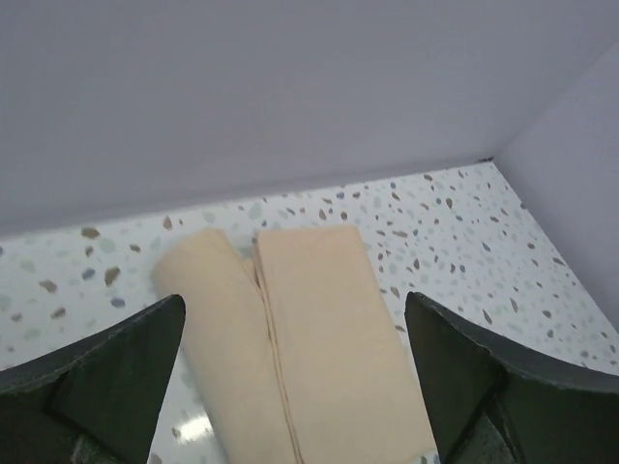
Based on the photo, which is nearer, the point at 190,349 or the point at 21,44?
the point at 21,44

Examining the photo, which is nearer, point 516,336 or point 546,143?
point 516,336

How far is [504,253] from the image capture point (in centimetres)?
72.6

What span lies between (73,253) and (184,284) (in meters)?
0.139

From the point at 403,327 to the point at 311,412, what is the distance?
208 mm

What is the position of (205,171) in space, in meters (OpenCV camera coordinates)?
(-0.148, -0.085, 0.506)

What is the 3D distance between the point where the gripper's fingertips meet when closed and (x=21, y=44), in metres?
0.307

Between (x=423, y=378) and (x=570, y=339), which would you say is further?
(x=570, y=339)

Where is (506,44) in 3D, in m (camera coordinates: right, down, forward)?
(0.273, -0.272, 0.534)

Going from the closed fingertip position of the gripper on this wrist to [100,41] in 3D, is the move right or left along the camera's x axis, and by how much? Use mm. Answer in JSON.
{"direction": "left", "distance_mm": 169}

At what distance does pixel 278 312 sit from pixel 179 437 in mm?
169

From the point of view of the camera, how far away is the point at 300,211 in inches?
23.99

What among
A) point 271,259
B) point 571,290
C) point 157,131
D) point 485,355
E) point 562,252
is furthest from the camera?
point 562,252

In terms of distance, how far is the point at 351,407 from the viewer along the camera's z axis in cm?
44.5

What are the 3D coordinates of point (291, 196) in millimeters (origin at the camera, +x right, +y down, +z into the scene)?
(-40, -63, 620)

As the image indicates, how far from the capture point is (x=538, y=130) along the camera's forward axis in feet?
2.640

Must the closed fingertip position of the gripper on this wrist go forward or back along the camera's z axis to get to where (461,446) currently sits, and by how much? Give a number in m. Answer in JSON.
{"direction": "back", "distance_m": 0.053}

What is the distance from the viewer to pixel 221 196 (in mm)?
569

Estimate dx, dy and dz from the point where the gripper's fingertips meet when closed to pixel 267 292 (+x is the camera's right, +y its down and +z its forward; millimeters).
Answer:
(-52, 47, 325)

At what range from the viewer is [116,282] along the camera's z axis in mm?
456

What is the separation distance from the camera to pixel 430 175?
0.774m

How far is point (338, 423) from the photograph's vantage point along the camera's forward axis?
16.73 inches

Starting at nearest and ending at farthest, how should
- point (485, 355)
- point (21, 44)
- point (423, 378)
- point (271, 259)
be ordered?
point (485, 355)
point (423, 378)
point (21, 44)
point (271, 259)

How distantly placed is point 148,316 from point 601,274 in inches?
35.29

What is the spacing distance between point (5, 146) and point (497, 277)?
0.727 metres

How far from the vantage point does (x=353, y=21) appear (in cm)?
39.2

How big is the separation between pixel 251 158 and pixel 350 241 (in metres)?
0.185
